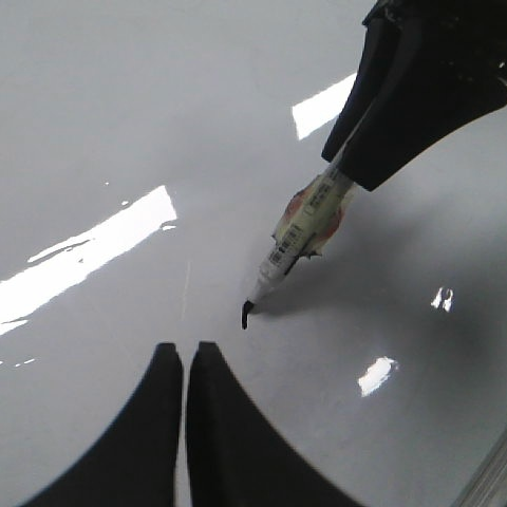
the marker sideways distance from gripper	6.2 centimetres right
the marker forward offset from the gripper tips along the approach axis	13.3 centimetres
